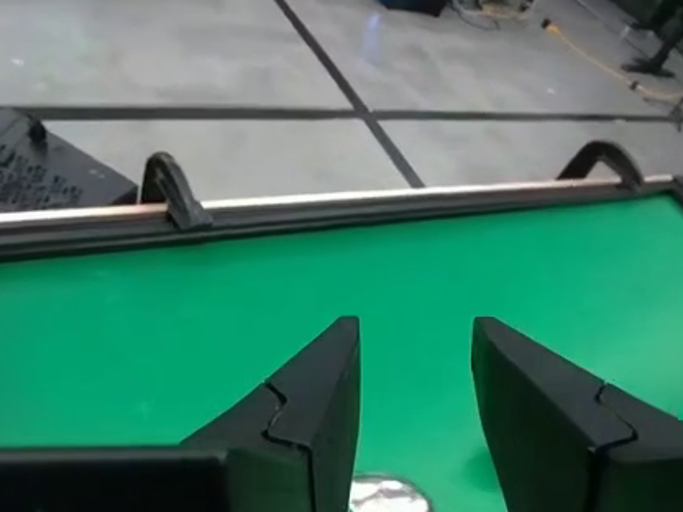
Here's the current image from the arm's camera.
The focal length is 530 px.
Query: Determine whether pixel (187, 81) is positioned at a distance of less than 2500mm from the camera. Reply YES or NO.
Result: YES
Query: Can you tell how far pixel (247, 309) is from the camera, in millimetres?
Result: 378
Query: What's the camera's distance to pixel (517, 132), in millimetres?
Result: 2598
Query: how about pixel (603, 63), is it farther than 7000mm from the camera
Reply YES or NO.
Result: NO
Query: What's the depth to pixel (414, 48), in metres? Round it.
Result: 2.88
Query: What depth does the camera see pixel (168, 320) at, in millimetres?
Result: 352
